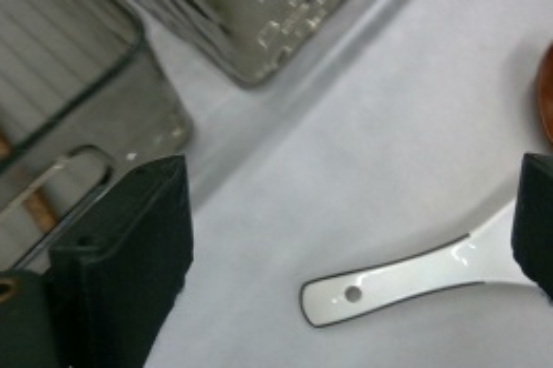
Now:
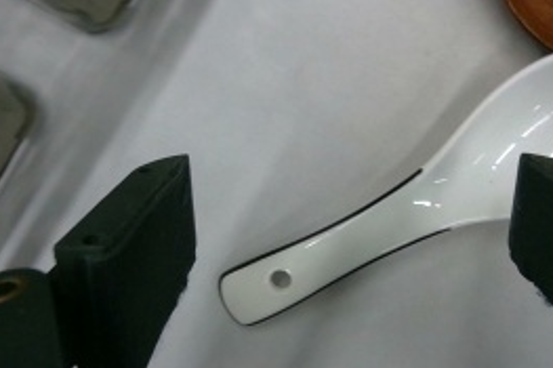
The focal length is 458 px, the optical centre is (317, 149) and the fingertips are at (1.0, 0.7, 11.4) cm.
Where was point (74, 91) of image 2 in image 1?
[221, 125]
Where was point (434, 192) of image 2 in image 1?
[475, 253]
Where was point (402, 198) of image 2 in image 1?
[451, 253]
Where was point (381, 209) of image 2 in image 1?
[434, 257]
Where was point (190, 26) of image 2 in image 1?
[314, 98]
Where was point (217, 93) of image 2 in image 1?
[325, 150]
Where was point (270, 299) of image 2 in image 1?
[341, 308]
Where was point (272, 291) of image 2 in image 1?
[344, 301]
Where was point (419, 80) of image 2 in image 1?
[472, 171]
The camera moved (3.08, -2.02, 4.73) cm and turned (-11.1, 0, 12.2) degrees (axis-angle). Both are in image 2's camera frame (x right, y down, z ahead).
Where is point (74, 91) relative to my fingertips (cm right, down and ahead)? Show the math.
In image 1: (221, 125)
Lens distortion: small
Corrected for the turn = (221, 125) rotated by (11.1, 0, -12.2) degrees = (206, 56)
Parallax in x = 206 - 74 = 132 px
Pixels from centre = 206 - 317 = -111 px
Depth = (focal length * move right - pixels from centre * move ahead) / parallax = (458 * 3.08 - (-111) * 4.73) / 132 = (1410.64 - (-525.03)) / 132 = 1935.67 / 132 = 14.7 cm
Right of the camera = (x - centre x) * depth / focal length = (74 - 317) * 14.7 / 458 = -7.8 cm
Down from the camera = (y - centre y) * depth / focal length = (91 - 149) * 14.7 / 458 = -1.9 cm
Offset = (right, down, depth) - fingertips = (-7.8, -1.9, 14.7) - (1.0, 0.7, 11.4) = (-8.8, -2.6, 3.3) cm
Would the fingertips close on that exact spot? no
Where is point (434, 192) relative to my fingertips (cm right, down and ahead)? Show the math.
In image 1: (475, 253)
Lens distortion: small
Corrected for the turn = (475, 253) rotated by (11.1, 0, -12.2) degrees = (481, 128)
Parallax in y = 128 - 192 = -64 px
Pixels from centre = 128 - 149 = -21 px
Depth = (focal length * move down - pixels from centre * move ahead) / parallax = (458 * (-2.02) - (-21) * 4.73) / (-64) = (-925.16 - (-99.33)) / (-64) = -825.83 / (-64) = 12.9 cm
Right of the camera = (x - centre x) * depth / focal length = (434 - 317) * 12.9 / 458 = 3.3 cm
Down from the camera = (y - centre y) * depth / focal length = (192 - 149) * 12.9 / 458 = 1.2 cm
Offset = (right, down, depth) - fingertips = (3.3, 1.2, 12.9) - (1.0, 0.7, 11.4) = (2.3, 0.5, 1.5) cm
Would the fingertips close on that exact spot? maybe
